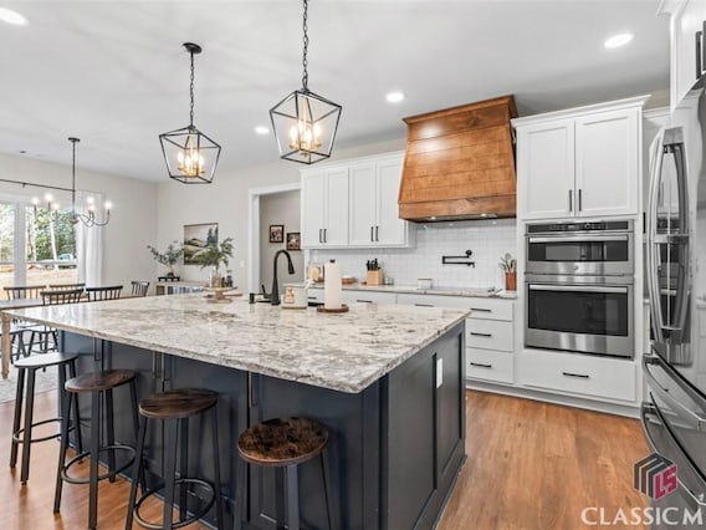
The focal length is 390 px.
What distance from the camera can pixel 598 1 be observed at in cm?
234

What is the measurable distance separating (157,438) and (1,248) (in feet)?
17.9

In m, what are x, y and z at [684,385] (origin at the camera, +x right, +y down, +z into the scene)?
(1.17, 0.42, 1.41)

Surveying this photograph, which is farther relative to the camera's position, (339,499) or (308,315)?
(308,315)

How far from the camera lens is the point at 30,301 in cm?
434

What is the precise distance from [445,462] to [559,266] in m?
2.13

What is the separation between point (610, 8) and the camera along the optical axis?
2388mm

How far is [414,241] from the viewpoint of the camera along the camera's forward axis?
4.58 metres

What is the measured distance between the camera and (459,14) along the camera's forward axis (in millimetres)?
2421

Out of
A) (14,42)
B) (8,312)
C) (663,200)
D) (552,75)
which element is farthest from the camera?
(552,75)

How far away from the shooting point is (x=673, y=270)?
5.01 feet

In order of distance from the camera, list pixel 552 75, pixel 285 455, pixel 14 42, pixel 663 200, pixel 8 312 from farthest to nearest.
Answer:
1. pixel 552 75
2. pixel 14 42
3. pixel 8 312
4. pixel 663 200
5. pixel 285 455

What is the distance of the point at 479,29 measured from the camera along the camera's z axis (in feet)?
8.45

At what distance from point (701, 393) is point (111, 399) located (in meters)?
2.70

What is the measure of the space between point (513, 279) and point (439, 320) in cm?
219

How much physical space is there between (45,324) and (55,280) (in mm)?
5186

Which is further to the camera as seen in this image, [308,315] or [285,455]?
[308,315]

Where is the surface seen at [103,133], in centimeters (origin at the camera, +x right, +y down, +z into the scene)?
(-300, -158, 452)

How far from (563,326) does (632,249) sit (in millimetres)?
798

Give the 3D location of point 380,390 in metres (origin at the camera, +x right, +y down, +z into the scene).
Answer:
(0.10, 0.43, 1.35)

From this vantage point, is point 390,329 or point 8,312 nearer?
point 390,329

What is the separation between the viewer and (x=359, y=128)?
446 cm

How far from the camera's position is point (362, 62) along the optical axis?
2.97 metres
